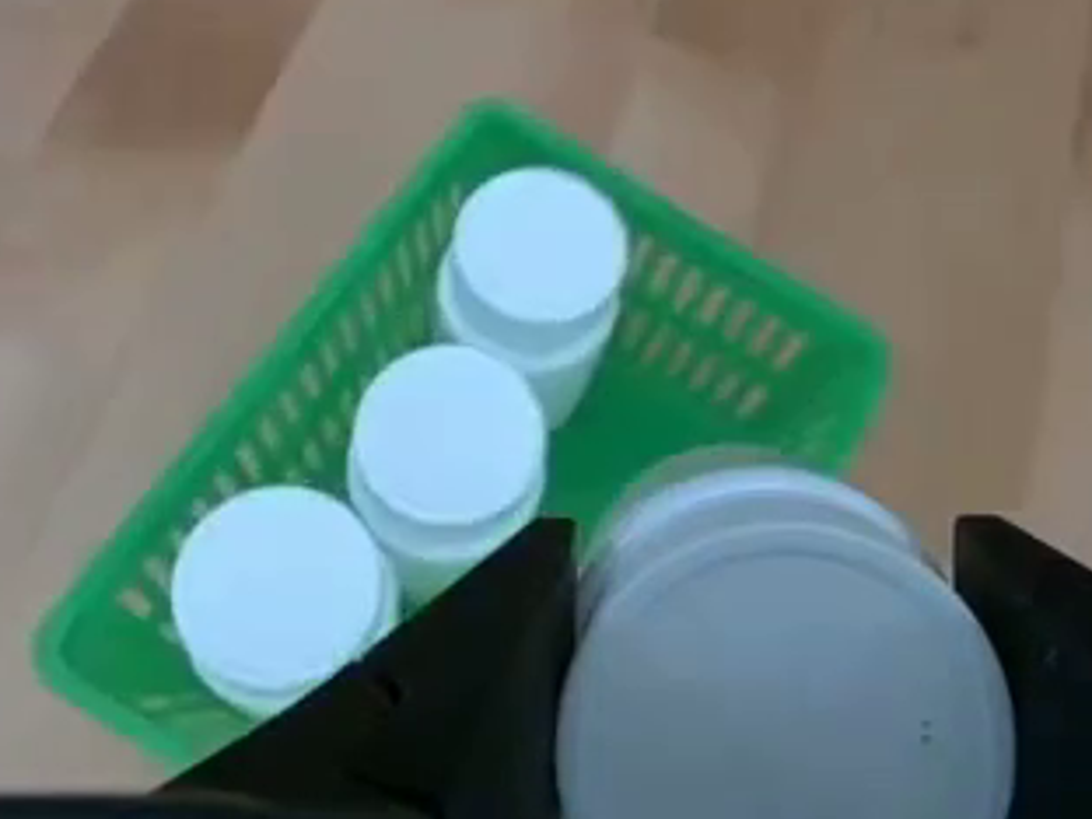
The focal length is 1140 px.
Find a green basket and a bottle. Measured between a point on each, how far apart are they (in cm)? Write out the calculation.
Green basket: at (740, 358), depth: about 27.6 cm
Bottle: at (530, 274), depth: about 22.7 cm
Gap in the image plane: about 5.0 cm
Depth gap = 27.6 - 22.7 = 4.9 cm
Straight-line distance = sqrt(gap in the image plane^2 + depth gap^2) = sqrt(5.0^2 + 4.9^2) = 7.0 cm
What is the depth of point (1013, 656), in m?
0.088
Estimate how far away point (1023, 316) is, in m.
0.339
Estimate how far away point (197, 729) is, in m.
0.208
